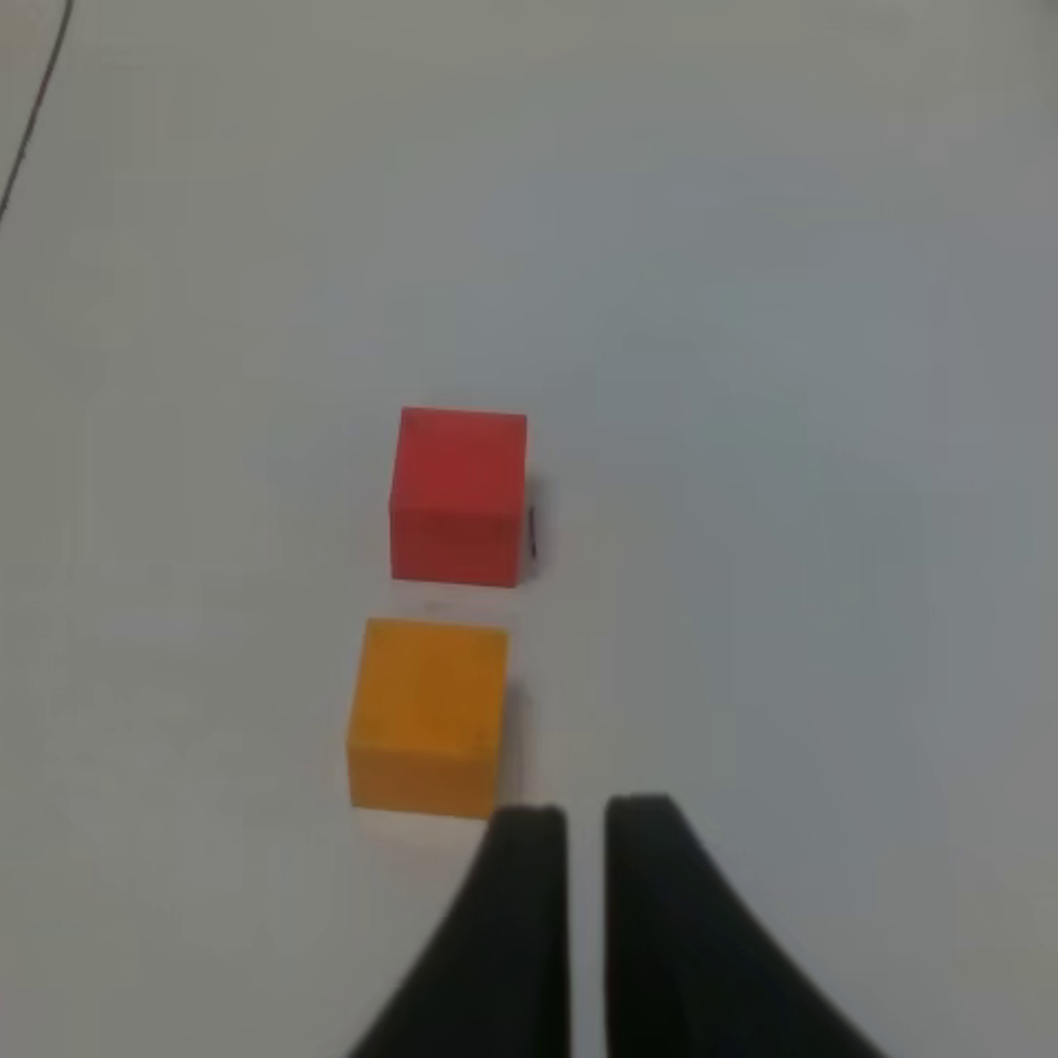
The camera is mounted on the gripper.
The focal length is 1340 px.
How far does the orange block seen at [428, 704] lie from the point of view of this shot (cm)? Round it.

Roughly 36 centimeters from the viewpoint.

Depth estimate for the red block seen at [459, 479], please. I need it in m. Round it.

Its depth is about 0.41 meters.

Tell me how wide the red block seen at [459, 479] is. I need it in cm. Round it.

4 centimeters or so.

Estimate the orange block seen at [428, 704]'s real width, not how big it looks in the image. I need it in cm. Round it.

I'd put it at 4 centimeters.

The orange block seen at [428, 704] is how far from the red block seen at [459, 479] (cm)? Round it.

They're about 8 centimeters apart.

